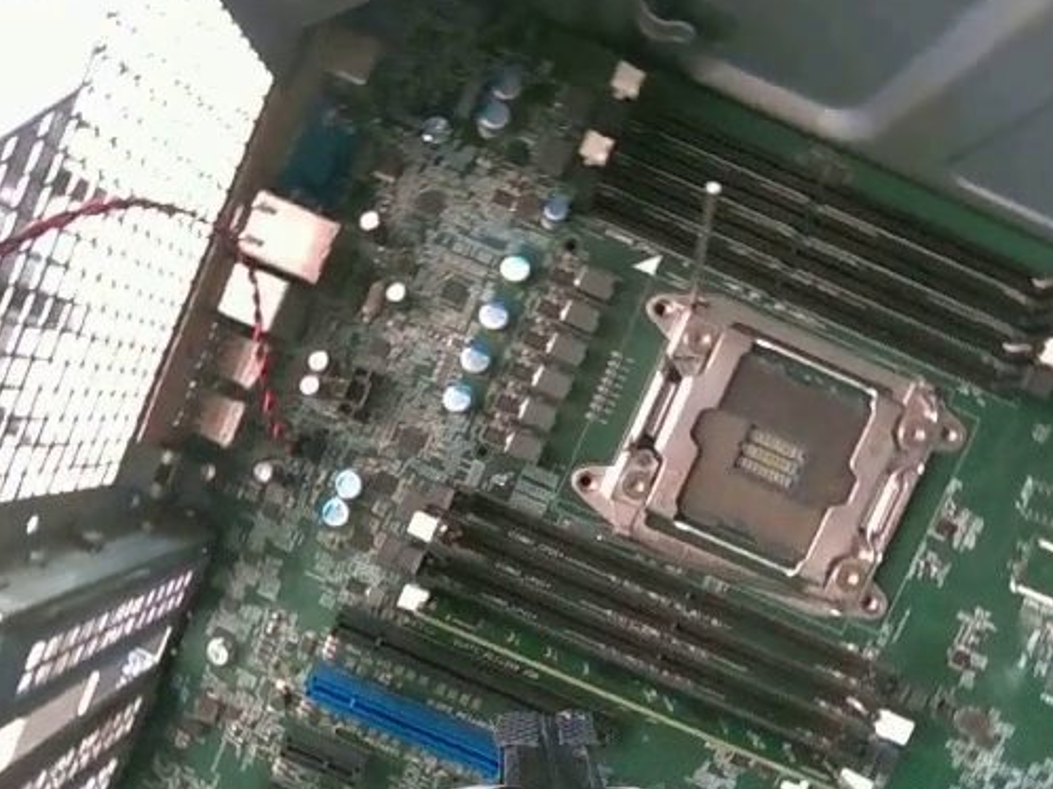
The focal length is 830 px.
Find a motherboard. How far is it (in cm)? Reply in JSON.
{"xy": [684, 431], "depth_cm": 24.4}
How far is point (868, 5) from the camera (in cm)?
18.6
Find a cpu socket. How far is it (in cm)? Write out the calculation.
Position in the image: (769, 467)
Opposite edges: (642, 404), (900, 515)
Size in the image = √((900 − 642)² + (515 − 404)²) = 281 px
Actual size ≈ 8.4 cm
Depth = focal length × actual size ÷ size in the image = 830 × 8.4 ÷ 281 = 24.8 cm
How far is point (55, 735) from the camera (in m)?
0.192
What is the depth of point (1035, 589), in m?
0.251
